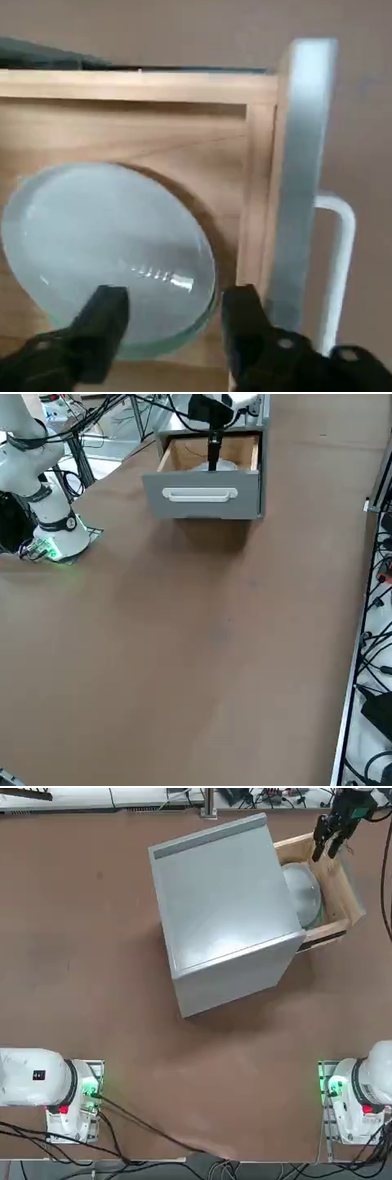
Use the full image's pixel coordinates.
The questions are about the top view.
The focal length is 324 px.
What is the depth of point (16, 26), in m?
0.436
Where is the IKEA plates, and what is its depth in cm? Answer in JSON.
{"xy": [108, 246], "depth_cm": 28.1}
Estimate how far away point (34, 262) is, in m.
0.297
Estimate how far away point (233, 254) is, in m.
0.286
